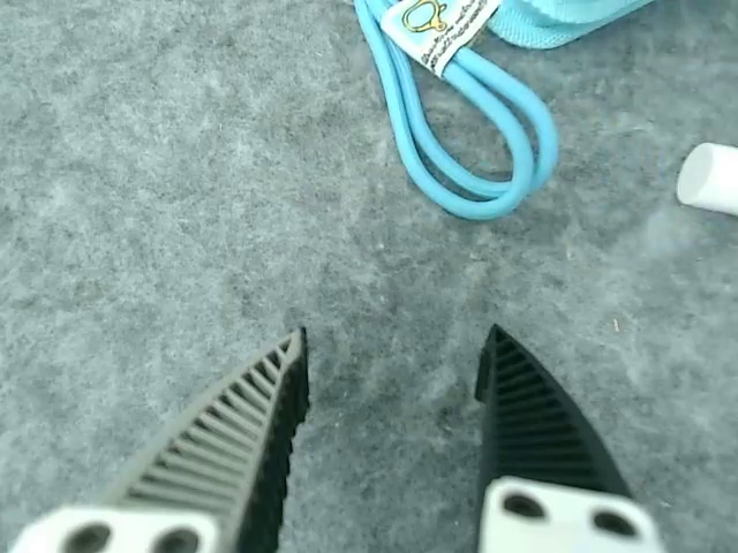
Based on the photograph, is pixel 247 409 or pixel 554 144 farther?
pixel 554 144

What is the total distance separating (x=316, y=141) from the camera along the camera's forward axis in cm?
17.6

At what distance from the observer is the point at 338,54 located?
0.600ft

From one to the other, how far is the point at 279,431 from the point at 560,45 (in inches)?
6.25

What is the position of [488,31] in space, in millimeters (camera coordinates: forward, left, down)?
(182, -42, -86)

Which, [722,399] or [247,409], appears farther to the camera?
[722,399]

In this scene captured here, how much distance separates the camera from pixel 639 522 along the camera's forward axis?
7.0 cm

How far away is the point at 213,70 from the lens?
18.3 centimetres

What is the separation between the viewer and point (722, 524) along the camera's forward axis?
0.479 ft

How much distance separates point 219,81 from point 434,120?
0.076 metres

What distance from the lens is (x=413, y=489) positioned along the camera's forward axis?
15.3cm

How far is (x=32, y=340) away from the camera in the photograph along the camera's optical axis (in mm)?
166

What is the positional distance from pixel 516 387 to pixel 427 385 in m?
0.054

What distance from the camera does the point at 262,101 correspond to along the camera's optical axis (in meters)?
0.180

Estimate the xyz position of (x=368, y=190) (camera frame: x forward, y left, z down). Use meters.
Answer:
(0.172, 0.000, -0.030)

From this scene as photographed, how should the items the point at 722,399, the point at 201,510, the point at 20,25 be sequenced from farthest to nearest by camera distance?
the point at 20,25
the point at 722,399
the point at 201,510

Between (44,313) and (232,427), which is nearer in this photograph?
(232,427)

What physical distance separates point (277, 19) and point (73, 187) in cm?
9.1

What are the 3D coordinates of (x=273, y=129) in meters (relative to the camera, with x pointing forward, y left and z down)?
(0.178, 0.032, -0.051)

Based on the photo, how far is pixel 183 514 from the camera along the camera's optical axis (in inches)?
2.89

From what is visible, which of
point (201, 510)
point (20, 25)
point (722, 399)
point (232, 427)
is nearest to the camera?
point (201, 510)

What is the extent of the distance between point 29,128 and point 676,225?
218 mm

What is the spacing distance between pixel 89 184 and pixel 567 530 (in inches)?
6.83
